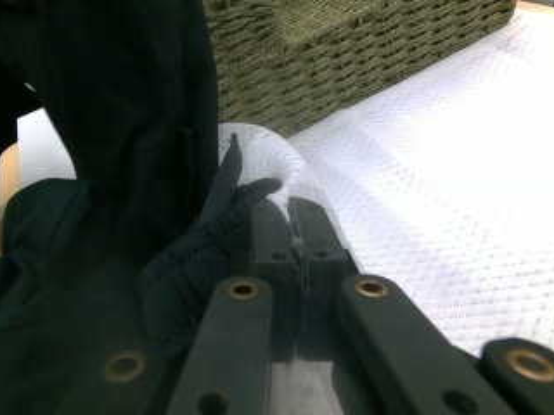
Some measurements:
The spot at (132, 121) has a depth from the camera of seventeen centimetres.
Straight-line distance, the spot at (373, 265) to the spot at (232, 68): sixteen centimetres.
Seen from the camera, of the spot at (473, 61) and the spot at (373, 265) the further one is the spot at (473, 61).
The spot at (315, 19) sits forty-three centimetres from the camera.
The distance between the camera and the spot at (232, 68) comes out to twenty-five centimetres.
